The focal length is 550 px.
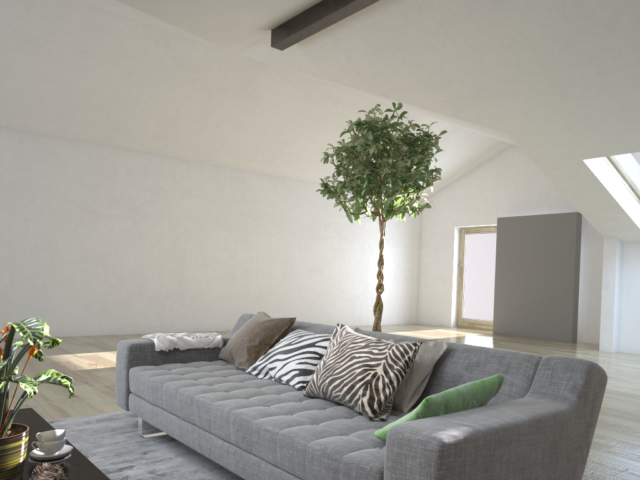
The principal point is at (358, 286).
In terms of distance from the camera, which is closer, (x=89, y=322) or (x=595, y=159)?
(x=595, y=159)

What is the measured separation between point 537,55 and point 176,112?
487 centimetres

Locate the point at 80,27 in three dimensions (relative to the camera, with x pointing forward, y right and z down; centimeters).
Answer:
(597, -299, -279)

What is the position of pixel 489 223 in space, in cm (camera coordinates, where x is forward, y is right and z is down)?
(1120, 264, -126)

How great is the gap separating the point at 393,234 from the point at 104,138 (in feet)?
20.0

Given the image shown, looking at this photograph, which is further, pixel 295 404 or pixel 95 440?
pixel 95 440

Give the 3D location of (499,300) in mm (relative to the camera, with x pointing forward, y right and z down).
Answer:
(10603, 2701, 273)

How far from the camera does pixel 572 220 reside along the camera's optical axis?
9536 mm

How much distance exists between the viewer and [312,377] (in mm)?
2497

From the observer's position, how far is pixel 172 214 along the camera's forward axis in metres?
8.79

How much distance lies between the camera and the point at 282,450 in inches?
77.6

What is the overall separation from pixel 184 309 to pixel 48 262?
6.87ft

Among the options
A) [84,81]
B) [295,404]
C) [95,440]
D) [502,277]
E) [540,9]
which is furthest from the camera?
[502,277]

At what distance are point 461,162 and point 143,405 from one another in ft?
30.3

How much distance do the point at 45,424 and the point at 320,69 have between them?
214 inches

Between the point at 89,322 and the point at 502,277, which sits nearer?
the point at 89,322

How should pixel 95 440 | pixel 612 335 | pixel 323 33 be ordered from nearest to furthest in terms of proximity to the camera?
pixel 95 440 → pixel 323 33 → pixel 612 335

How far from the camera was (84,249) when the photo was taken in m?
7.94

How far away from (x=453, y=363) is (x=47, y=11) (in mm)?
5820

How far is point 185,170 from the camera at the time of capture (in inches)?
351

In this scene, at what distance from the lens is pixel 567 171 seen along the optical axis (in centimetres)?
700

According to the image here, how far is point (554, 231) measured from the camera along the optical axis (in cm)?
978

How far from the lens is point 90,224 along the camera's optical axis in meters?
7.99
